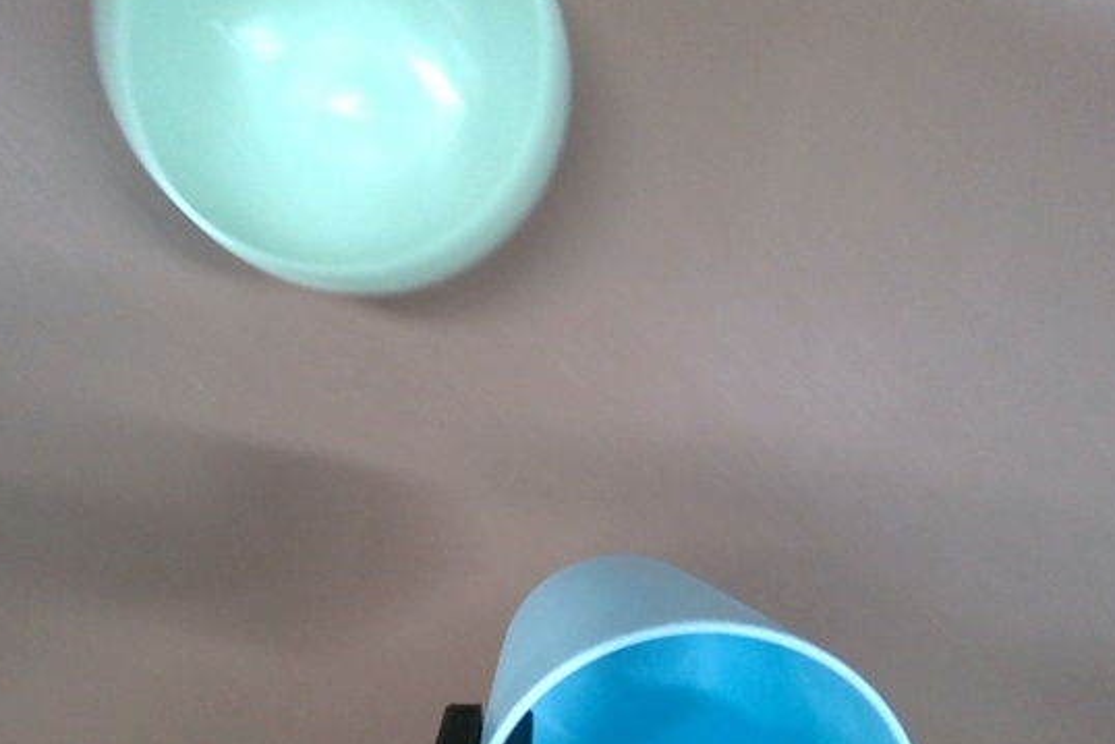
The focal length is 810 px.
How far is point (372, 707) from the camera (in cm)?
33.8
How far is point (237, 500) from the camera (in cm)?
31.5
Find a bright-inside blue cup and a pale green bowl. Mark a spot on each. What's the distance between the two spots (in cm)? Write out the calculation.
Bright-inside blue cup: at (676, 703), depth ≈ 20.8 cm
Pale green bowl: at (357, 129), depth ≈ 28.8 cm
Offset across the image ≈ 21.0 cm
Depth offset = 28.8 - 20.8 = 8.0 cm
Straight-line distance = √(offset across the image² + depth offset²) = √(21.0² + 8.0²) = 22.5 cm
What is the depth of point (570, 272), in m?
0.319
